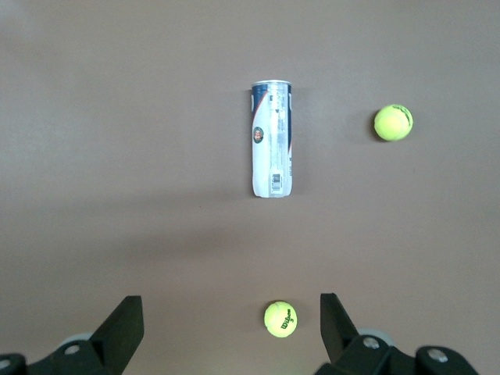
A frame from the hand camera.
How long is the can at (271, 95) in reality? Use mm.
210 millimetres
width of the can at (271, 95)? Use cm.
7.1 centimetres
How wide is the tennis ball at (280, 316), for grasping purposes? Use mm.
66 millimetres
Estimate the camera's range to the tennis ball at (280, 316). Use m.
0.612 metres
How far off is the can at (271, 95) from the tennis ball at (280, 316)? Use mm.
432 millimetres
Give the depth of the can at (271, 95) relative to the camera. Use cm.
53.6 centimetres
